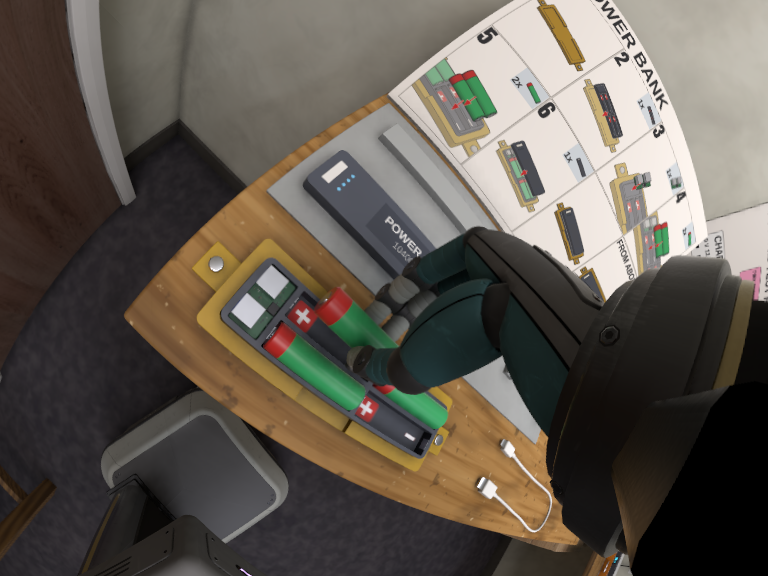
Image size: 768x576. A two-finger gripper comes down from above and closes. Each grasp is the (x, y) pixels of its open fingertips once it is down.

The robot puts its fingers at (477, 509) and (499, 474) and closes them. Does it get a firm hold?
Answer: Yes

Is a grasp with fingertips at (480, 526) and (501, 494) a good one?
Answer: No

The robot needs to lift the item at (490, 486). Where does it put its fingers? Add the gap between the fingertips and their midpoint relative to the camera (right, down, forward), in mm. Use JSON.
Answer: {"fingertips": [[477, 508], [499, 475]], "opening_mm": 44, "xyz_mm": [110, 214, 247]}

